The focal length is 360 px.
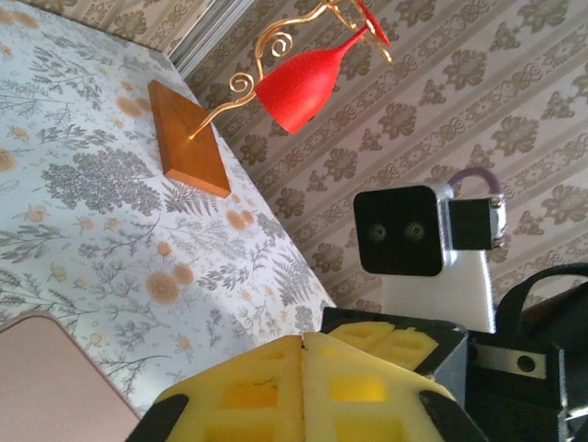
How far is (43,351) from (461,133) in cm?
65.0

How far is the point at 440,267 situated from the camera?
0.154m

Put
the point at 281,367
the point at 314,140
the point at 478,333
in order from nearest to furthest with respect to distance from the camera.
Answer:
the point at 281,367 < the point at 478,333 < the point at 314,140

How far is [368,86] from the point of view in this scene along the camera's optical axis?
0.674 meters

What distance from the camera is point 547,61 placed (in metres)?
0.566

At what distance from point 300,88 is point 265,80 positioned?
5.0 centimetres

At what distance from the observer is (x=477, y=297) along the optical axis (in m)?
0.156

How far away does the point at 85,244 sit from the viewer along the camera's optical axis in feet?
1.196

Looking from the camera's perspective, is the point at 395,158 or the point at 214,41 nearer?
the point at 395,158

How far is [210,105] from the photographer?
0.806 metres

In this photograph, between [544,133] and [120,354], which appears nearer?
[120,354]

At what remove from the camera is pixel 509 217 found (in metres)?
0.621

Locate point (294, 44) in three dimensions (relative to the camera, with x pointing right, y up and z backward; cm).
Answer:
(0.2, 35.1, -71.2)

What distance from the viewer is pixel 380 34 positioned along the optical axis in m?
0.423

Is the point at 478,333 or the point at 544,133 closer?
the point at 478,333

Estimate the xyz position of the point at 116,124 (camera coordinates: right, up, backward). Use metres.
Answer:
(-0.250, 0.135, -0.505)

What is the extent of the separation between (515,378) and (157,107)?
60.1 centimetres

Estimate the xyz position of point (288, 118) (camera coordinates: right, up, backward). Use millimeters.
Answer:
(-7, 136, -476)

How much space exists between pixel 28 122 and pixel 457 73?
24.92 inches

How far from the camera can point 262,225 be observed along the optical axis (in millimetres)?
664

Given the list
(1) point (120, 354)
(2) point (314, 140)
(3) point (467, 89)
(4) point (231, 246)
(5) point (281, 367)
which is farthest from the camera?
(2) point (314, 140)

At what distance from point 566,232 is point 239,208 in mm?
555

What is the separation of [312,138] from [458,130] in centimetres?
27.2
